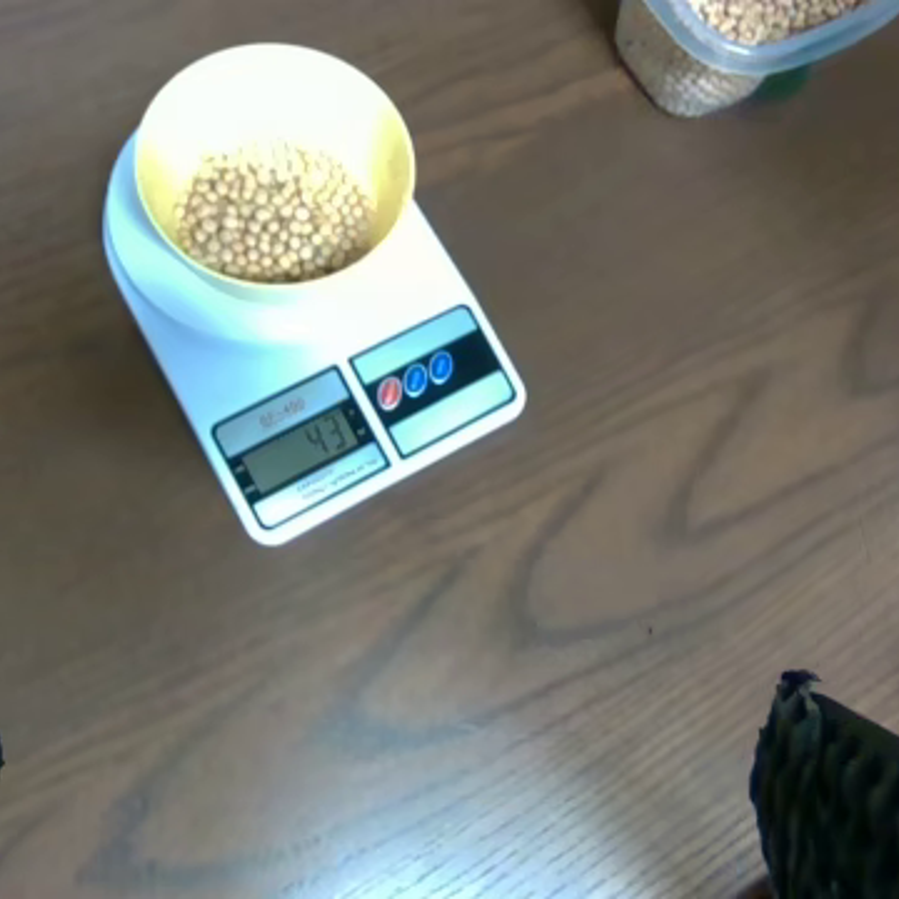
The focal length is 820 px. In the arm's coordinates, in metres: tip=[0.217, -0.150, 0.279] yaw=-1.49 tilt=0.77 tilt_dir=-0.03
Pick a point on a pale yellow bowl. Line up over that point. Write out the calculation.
Pale yellow bowl: pixel (166, 138)
Where the gripper would land: (313, 712)
Gap right in the image: about -0.076 m
Gap up in the image: about 0.242 m
Image right, in the arm's axes = (cos(yaw), sin(yaw)) = (cos(-1.49), sin(-1.49)) = (0.081, -0.997)
Image up, in the arm's axes = (-sin(yaw), cos(yaw)) = (0.997, 0.081)
Move = gap right * image right + gap up * image up = -0.076 * (0.081, -0.997) + 0.242 * (0.997, 0.081) = (0.235, 0.095) m
Goal = tip + move = (0.217, -0.150) + (0.235, 0.095) = (0.452, -0.055) m
Distance to move = sqrt(0.235^2 + 0.095^2) = 0.253 m
Lined up before moving (within 0.02 m)? 0.253 >= 0.02, so no
